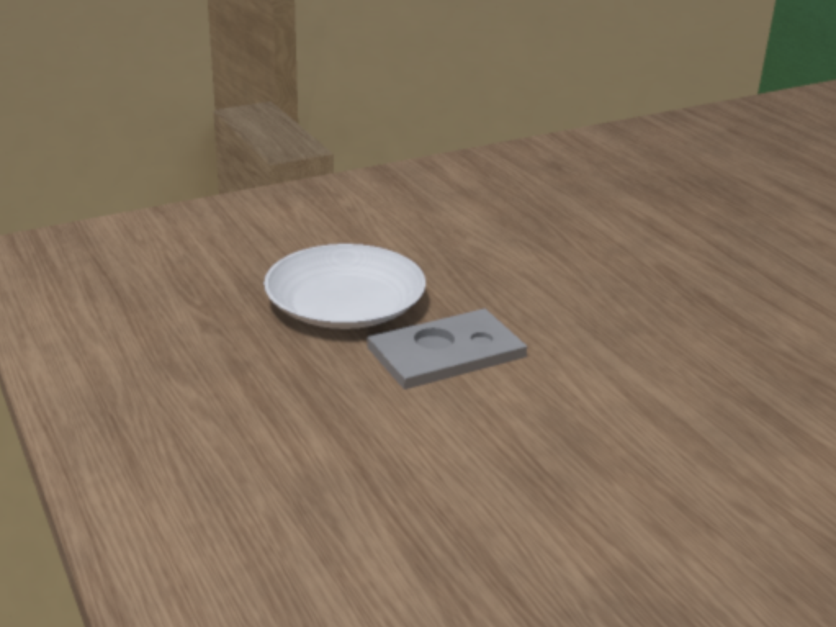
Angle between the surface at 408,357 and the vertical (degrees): 90
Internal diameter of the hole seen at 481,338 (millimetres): 15
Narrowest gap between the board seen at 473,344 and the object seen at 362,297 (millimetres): 9
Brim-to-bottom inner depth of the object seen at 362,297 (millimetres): 16
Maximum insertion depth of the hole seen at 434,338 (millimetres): 7
